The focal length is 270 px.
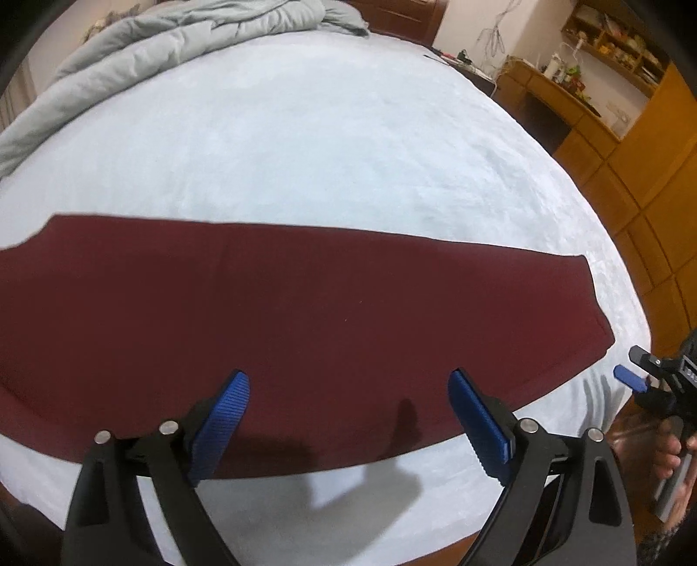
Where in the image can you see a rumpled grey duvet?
(174, 48)

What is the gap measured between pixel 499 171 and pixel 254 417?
44.4cm

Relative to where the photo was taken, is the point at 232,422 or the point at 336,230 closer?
the point at 232,422

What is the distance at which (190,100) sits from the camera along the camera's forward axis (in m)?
0.31

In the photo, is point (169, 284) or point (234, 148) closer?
point (169, 284)

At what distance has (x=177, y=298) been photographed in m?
0.15

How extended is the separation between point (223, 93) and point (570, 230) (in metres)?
0.64

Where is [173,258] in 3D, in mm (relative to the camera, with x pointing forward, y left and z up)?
(160, 124, 26)

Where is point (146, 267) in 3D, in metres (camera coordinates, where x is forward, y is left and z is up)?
(0.151, 0.145, 0.020)

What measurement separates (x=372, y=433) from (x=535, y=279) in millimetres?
222

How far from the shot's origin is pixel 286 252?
18.1cm

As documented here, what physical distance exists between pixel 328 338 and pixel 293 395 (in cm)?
4.0

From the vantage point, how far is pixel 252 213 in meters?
0.21

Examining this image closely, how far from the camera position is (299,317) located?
161 mm

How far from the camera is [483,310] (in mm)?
194

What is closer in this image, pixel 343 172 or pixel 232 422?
pixel 232 422

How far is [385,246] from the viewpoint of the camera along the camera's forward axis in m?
0.20

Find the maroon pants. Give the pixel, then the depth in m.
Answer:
(305,314), 0.163 m

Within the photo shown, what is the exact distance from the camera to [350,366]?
0.15m
